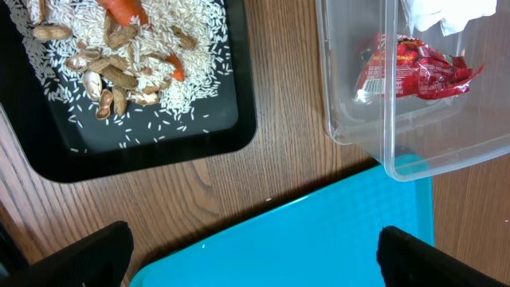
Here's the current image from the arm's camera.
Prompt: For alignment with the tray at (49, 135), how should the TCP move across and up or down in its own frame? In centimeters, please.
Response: Shift 18.2 cm left and 2.0 cm down.

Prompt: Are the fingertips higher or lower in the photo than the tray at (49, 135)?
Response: In the photo, the fingertips appear lower than the tray at (49, 135).

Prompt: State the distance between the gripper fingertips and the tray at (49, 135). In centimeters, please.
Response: Estimated at 22.7 cm.

